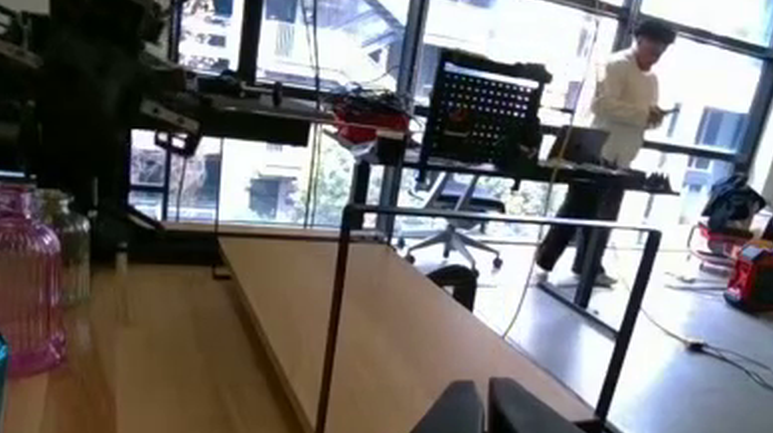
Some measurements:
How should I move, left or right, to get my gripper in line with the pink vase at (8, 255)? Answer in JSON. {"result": "left"}
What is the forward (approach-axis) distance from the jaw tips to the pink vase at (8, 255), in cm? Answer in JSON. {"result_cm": 29.7}
